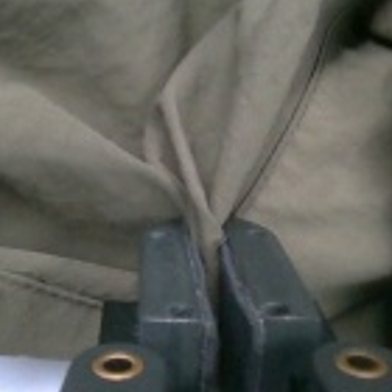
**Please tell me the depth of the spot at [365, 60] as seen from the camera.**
~150 millimetres

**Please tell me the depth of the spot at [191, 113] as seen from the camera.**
~133 millimetres

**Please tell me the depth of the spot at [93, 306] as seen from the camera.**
~115 millimetres

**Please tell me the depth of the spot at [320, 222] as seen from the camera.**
~134 millimetres

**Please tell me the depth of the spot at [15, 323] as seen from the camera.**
~113 millimetres

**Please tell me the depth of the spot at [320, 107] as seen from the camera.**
~142 millimetres

